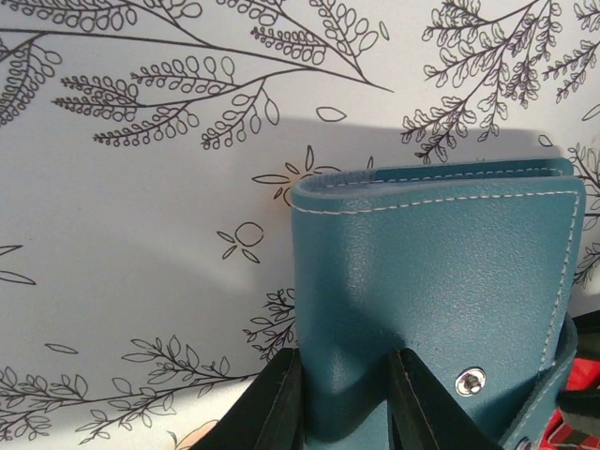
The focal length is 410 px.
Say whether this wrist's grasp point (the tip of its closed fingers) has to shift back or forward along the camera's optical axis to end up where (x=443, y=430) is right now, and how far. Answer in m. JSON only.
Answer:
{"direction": "back", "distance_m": 0.039}

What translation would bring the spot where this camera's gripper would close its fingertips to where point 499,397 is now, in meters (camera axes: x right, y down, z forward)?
(0.042, 0.012, 0.009)

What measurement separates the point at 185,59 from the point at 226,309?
0.171ft

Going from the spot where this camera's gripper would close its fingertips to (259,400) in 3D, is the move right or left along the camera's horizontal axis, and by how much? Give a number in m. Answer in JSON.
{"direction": "left", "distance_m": 0.018}

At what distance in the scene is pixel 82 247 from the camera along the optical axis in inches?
3.19

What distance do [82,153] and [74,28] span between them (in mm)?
21

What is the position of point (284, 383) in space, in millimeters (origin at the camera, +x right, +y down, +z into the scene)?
(-3, 29, 75)

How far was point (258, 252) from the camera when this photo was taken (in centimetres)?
9.1

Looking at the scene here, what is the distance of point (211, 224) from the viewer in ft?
0.282

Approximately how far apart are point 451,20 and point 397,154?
1.22 inches

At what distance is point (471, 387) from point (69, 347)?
0.093 metres

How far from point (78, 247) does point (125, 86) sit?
3.1 centimetres

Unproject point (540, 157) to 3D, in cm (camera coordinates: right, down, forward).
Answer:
(6.4, -1.8, 10.2)

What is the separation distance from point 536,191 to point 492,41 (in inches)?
1.42

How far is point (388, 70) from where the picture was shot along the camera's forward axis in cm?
8.5

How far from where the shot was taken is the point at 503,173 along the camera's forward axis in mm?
96

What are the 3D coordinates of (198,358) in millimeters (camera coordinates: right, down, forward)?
(-23, 30, 95)

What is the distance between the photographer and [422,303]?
3.41 inches

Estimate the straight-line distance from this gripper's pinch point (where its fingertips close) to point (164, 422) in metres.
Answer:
0.045

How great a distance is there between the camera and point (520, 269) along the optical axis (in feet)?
0.300

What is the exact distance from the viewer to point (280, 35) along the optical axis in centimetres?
7.8

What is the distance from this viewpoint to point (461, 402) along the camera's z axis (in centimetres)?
10.1
